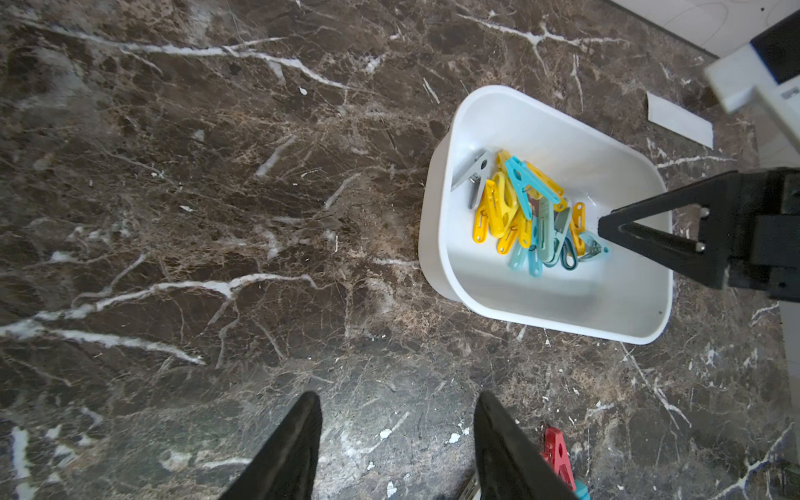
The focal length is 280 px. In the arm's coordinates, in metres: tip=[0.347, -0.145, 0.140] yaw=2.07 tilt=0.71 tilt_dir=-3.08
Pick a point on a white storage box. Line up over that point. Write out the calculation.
White storage box: at (609, 299)
Where the gripper would land: (339, 347)
Error right in the image ≈ 0.279 m
Error up in the image ≈ 0.032 m
Image right, in the arm's axes = (cos(yaw), sin(yaw)) = (cos(2.07), sin(2.07)) = (-0.479, 0.878)
Image up, in the arm's axes = (-sin(yaw), cos(yaw)) = (-0.878, -0.479)
Move = error right × image right + error up × image up = 0.279 × (-0.479, 0.878) + 0.032 × (-0.878, -0.479) = (-0.162, 0.230) m
New position = tip + move = (0.347, -0.145) + (-0.162, 0.230) = (0.185, 0.085) m
Length of the move = √((-0.162)² + 0.230²) = 0.281 m
Lined up already (within 0.02 m)? 0.281 ≥ 0.02, so no
